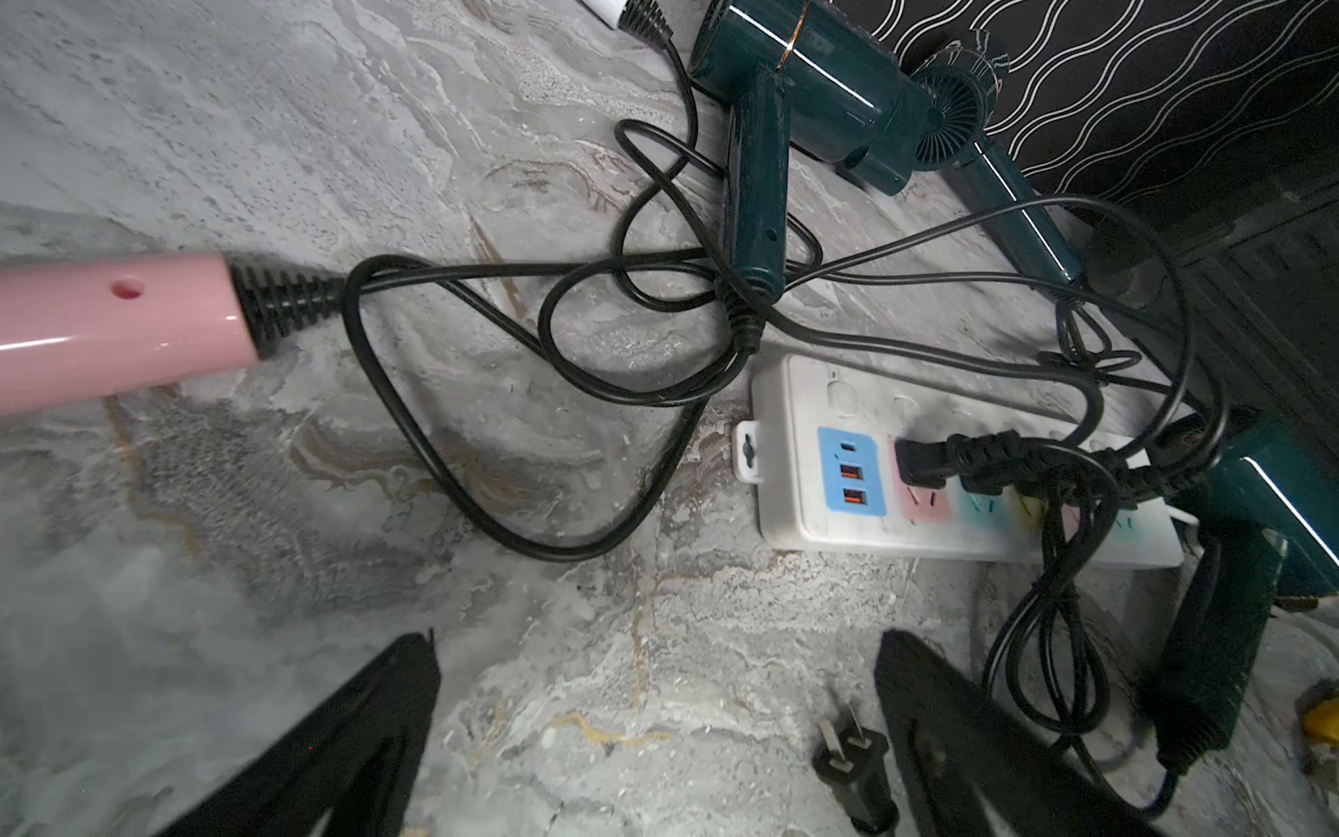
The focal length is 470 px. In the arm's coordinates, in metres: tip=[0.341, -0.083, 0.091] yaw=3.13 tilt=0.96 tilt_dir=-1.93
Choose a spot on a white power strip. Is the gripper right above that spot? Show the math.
White power strip: pixel (834, 413)
Going straight down, the gripper lands at: (560, 642)
Offset right in the image ≈ 0.110 m
Offset up in the image ≈ 0.085 m
Image right, in the arm's axes = (cos(yaw), sin(yaw)) = (cos(3.13), sin(3.13)) = (-1.000, 0.012)
Image up, in the arm's axes = (-sin(yaw), cos(yaw)) = (-0.012, -1.000)
Move = offset right × image right + offset up × image up = 0.110 × (-1.000, 0.012) + 0.085 × (-0.012, -1.000) = (-0.111, -0.084) m
New position = tip + move = (0.341, -0.083) + (-0.111, -0.084) = (0.230, -0.167) m
Distance to move = √((-0.111)² + (-0.084)²) = 0.139 m
Lined up (within 0.02 m)? 0.139 ≥ 0.02, so no
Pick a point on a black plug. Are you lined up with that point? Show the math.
Black plug: pixel (848, 762)
Going straight down, the gripper lands at: (560, 642)
Offset right in the image ≈ 0.110 m
Offset up in the image ≈ -0.042 m
Image right, in the arm's axes = (cos(yaw), sin(yaw)) = (cos(3.13), sin(3.13)) = (-1.000, 0.012)
Image up, in the arm's axes = (-sin(yaw), cos(yaw)) = (-0.012, -1.000)
Move = offset right × image right + offset up × image up = 0.110 × (-1.000, 0.012) + (-0.042) × (-0.012, -1.000) = (-0.109, 0.043) m
New position = tip + move = (0.341, -0.083) + (-0.109, 0.043) = (0.232, -0.040) m
Distance to move = √((-0.109)² + 0.043²) = 0.117 m
Lined up (within 0.02 m)? 0.117 ≥ 0.02, so no
